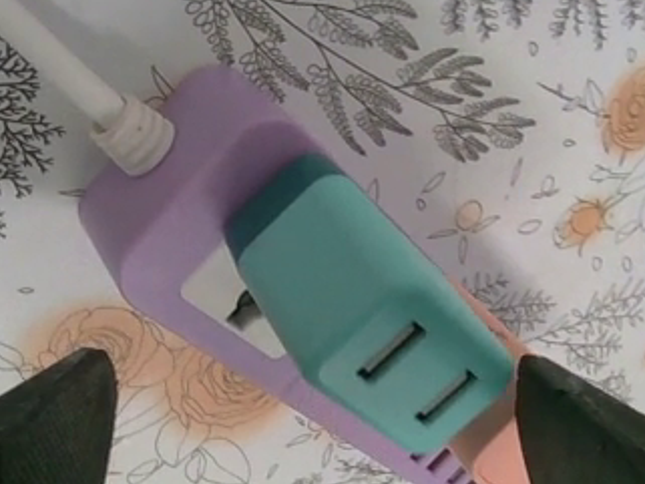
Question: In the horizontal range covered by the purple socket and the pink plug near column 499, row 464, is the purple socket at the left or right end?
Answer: left

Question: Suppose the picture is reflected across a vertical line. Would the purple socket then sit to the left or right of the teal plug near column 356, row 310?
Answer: right

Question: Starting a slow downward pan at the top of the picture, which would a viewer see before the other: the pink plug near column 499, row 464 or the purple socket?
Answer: the purple socket

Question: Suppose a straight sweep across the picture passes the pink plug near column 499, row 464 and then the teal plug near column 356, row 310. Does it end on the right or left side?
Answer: left

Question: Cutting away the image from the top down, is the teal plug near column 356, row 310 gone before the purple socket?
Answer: no

